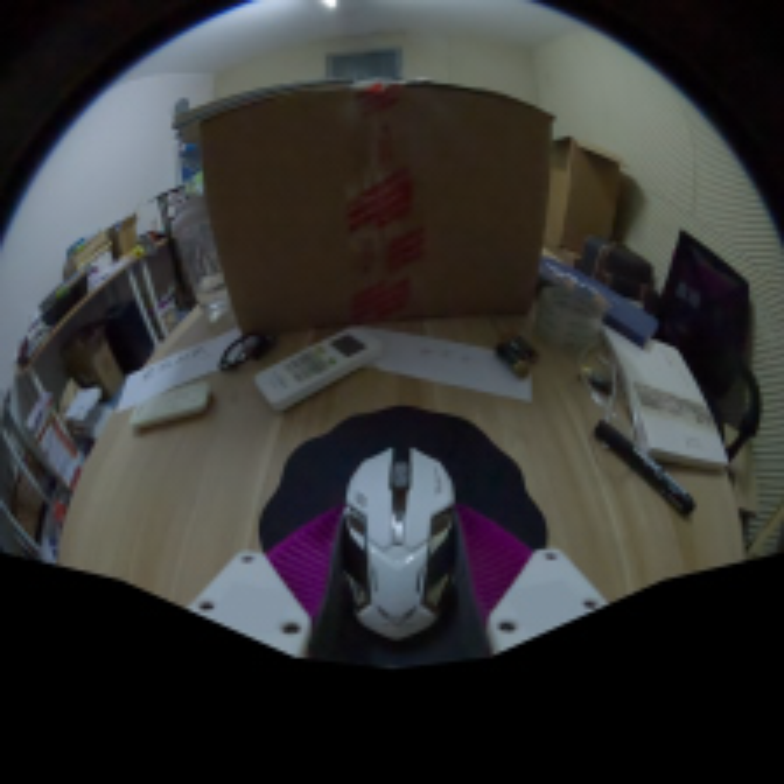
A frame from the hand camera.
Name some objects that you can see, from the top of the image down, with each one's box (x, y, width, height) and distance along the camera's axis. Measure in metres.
1. cardboard box: [200, 84, 353, 248]; 0.277 m
2. cardboard box: [546, 136, 74, 116]; 1.372 m
3. clear plastic container: [172, 196, 59, 126]; 0.335 m
4. blue box: [539, 256, 119, 90]; 0.370 m
5. white remote control: [256, 329, 126, 81]; 0.310 m
6. white paper sheet: [368, 329, 164, 73]; 0.324 m
7. white paper sheet: [119, 329, 123, 81]; 0.351 m
8. white remote control: [130, 382, 80, 48]; 0.276 m
9. black round mat: [259, 406, 287, 144]; 0.229 m

